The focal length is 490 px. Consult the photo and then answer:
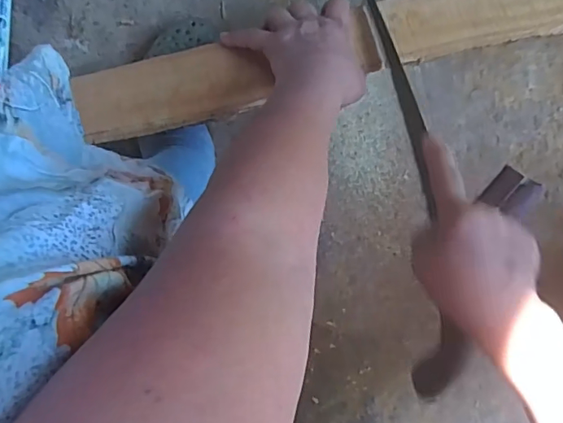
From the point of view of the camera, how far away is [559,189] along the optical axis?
57.4 centimetres

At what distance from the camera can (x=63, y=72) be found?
29.0 cm

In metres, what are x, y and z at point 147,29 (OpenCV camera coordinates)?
(-0.149, -0.201, 0.523)

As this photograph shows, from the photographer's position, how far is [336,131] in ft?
1.81

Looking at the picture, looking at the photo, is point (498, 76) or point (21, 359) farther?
point (498, 76)

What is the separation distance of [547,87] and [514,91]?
0.113 feet

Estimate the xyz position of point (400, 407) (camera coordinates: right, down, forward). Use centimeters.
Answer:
(13.6, 22.9, 60.2)

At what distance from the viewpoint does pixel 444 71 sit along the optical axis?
1.802ft

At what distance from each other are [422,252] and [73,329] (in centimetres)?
25.9

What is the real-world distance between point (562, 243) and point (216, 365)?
0.54m

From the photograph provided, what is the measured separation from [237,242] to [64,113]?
163 mm

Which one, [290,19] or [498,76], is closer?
[290,19]

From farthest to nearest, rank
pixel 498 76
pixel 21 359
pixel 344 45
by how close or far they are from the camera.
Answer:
pixel 498 76 > pixel 344 45 > pixel 21 359

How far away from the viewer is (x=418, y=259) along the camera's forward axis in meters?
0.37

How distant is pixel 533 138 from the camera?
566 millimetres

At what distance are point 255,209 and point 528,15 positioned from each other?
1.277 ft

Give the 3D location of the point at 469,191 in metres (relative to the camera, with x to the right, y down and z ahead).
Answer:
(0.204, -0.023, 0.570)

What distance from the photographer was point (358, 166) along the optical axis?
55.8 cm

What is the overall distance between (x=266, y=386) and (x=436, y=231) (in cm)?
23.5

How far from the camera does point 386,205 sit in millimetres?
564

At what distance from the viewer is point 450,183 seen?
37.0 cm

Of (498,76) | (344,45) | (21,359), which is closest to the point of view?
(21,359)
